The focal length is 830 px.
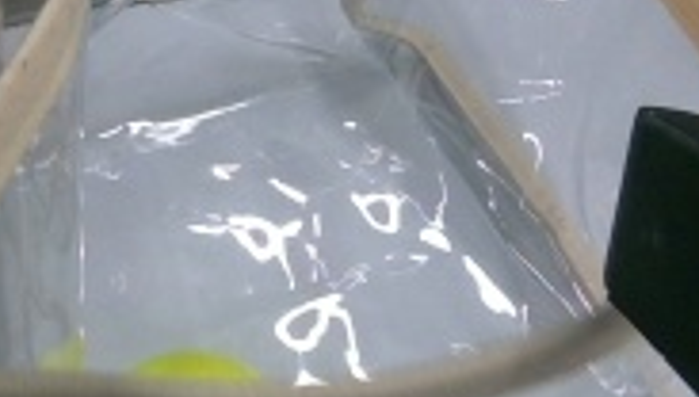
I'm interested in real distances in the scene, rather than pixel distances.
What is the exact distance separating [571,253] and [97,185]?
196 mm

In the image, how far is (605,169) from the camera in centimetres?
38.9

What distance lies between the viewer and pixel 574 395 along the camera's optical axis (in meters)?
0.329

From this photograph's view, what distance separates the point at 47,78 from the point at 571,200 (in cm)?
28.4

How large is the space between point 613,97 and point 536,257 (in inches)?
4.11

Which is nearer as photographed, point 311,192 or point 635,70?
point 311,192

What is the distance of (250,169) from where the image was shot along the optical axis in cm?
35.9

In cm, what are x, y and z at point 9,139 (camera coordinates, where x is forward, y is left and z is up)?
(12.0, 5.2, 0.9)

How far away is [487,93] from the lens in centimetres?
39.9

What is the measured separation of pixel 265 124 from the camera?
1.222ft

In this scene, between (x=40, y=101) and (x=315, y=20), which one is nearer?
(x=40, y=101)

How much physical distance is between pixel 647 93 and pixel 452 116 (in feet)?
0.325

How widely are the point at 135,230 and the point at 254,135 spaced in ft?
0.228

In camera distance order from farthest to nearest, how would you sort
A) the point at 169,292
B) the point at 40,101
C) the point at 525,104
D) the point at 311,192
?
the point at 525,104 → the point at 311,192 → the point at 169,292 → the point at 40,101

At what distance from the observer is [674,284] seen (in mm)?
98

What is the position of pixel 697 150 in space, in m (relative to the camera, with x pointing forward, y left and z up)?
(0.093, -0.035, 0.005)

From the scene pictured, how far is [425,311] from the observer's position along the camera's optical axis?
13.26 inches

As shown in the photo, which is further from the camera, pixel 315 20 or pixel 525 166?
pixel 315 20

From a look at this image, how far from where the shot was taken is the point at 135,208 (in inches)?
13.44

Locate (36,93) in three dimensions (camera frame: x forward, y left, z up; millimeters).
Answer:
(125, 49, 17)

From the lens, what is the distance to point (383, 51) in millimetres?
403

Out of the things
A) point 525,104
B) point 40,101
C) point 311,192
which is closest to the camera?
point 40,101

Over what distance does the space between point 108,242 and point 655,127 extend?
0.270m
